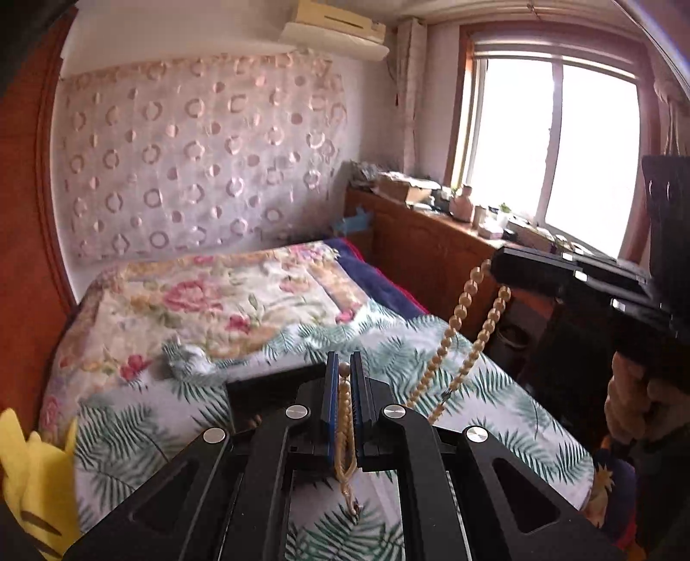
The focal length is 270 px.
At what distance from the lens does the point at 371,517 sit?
0.200 metres

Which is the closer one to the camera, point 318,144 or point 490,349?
point 490,349

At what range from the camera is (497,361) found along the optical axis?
141.1cm

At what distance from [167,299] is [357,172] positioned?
1778 mm

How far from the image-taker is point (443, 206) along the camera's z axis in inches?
69.13

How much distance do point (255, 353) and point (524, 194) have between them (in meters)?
1.810

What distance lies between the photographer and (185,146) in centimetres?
138.1

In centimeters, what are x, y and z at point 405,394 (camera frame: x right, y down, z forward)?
(8.7, 14.4, 35.4)

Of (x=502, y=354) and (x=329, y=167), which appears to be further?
(x=329, y=167)

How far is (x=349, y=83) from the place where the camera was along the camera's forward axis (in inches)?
66.32

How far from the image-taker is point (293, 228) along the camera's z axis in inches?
83.63

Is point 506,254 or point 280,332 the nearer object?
point 506,254

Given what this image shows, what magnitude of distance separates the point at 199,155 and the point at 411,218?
1541mm

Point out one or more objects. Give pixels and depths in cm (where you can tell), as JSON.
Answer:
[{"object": "wooden cabinet", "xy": [414, 242], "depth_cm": 167.0}, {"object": "yellow plush toy", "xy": [39, 479]}, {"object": "floral quilt", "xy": [207, 302], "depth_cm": 94.2}, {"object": "window", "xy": [552, 147]}, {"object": "leaf-print sheet", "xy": [130, 432]}, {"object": "pearl necklace", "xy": [454, 322]}]

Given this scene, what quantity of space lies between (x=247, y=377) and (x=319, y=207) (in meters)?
2.032

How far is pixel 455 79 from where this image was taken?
1384mm

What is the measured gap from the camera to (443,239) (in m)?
1.469

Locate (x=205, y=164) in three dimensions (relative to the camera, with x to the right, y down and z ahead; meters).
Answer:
(-0.984, -0.914, 1.530)
